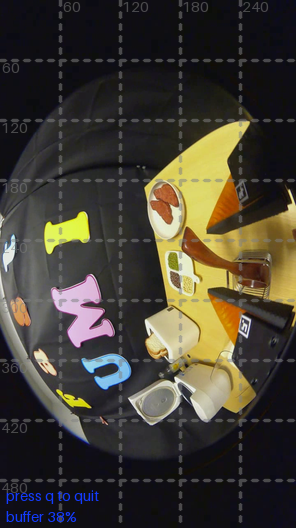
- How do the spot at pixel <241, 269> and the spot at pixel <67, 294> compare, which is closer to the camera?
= spot at pixel <241, 269>
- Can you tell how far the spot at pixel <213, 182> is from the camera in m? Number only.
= 0.229
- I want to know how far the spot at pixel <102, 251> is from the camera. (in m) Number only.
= 0.584
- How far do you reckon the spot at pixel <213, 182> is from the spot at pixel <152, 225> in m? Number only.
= 0.310
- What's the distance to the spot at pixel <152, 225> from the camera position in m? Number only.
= 0.492
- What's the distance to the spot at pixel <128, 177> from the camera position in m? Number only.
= 0.623
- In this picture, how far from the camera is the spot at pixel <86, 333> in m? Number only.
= 0.548
